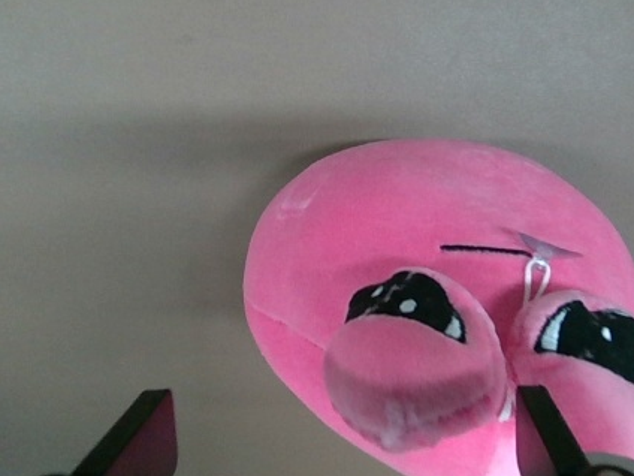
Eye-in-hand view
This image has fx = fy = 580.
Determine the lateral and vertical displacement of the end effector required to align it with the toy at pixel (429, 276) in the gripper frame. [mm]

right: 25, up: 28

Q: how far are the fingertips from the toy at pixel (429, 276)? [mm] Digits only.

45

